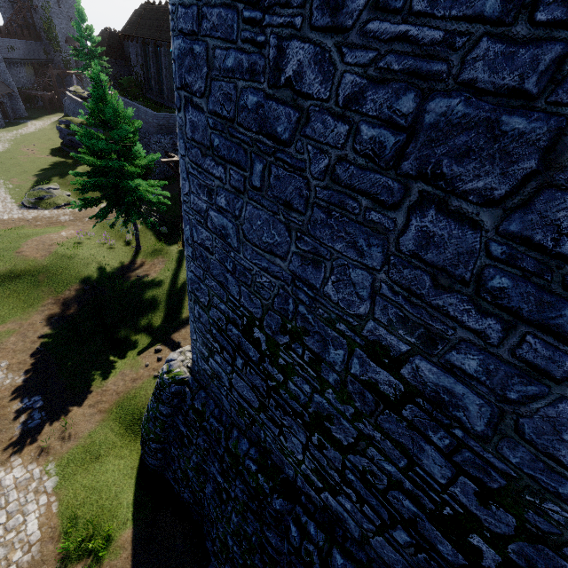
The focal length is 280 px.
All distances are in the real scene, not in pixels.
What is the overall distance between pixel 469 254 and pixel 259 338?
3315 mm

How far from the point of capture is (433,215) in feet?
7.11

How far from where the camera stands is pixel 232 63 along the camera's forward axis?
10.1 feet

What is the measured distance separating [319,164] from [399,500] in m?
4.09

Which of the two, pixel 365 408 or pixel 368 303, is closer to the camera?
pixel 368 303

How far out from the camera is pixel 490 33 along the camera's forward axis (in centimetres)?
163

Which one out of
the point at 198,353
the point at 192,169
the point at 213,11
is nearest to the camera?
the point at 213,11

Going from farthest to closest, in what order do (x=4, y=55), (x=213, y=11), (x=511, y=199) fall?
(x=4, y=55) > (x=213, y=11) > (x=511, y=199)

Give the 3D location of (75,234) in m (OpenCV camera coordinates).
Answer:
(-16.26, -3.85, 22.19)

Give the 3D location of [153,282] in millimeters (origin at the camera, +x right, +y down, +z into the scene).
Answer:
(-8491, -86, 18422)

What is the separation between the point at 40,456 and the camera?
10281mm

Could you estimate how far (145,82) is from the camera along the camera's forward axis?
119ft

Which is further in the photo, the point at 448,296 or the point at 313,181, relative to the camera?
the point at 313,181

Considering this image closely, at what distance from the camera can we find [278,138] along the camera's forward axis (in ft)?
9.80

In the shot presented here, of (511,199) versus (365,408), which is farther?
(365,408)

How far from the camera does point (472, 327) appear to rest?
2.24 meters

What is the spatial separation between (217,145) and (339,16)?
2.05 meters

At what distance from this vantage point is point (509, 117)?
1.69m

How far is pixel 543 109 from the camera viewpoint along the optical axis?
5.20ft

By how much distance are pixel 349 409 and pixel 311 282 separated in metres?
1.73

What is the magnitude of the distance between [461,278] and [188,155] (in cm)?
403

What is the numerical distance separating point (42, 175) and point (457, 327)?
137ft

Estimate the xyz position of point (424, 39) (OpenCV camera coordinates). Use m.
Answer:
(0.92, -1.59, 1.85)
